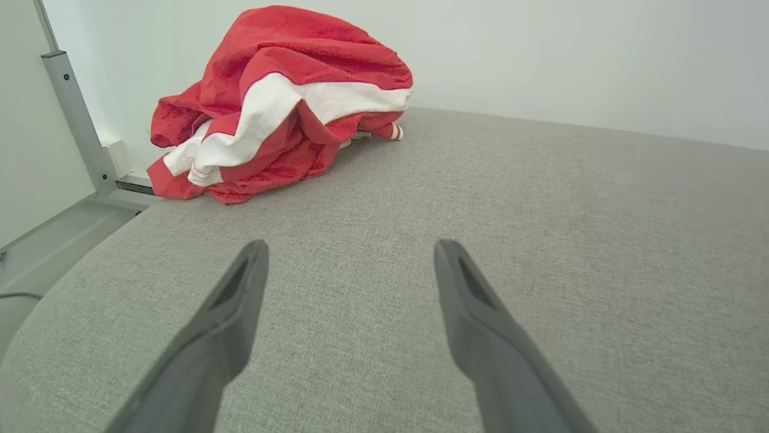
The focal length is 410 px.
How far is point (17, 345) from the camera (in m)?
0.266
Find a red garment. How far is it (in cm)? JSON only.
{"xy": [256, 131], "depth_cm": 30.7}
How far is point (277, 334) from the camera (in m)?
0.250
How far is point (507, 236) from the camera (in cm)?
29.6
